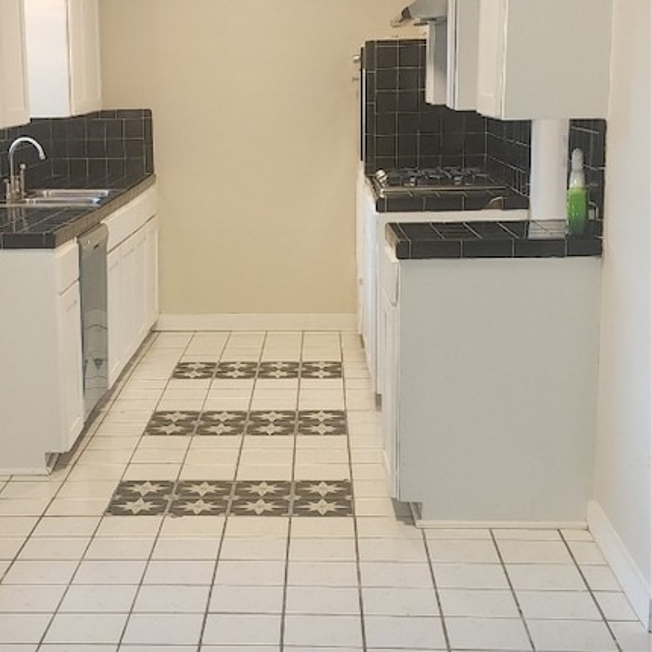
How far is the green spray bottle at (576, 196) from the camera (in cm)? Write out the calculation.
Endpoints: (577, 147), (577, 235)
Actual size ≈ 26.7 cm
Size in the image = 235 - 147 = 88 px
Focal length ≈ 1350 px
Depth = focal length * actual size / size in the image = 1350 * 26.7 / 88 = 409.6 cm
